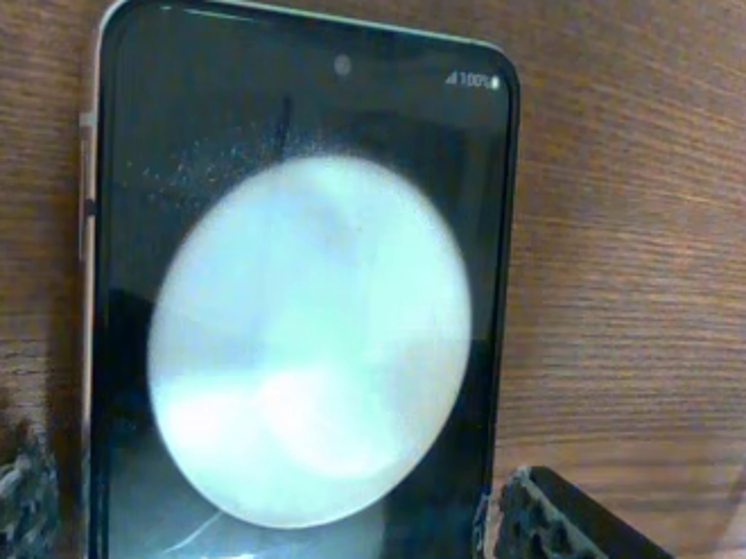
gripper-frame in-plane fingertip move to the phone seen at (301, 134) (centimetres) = 0.2 right, 4.5 up
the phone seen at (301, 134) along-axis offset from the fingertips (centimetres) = 1.4
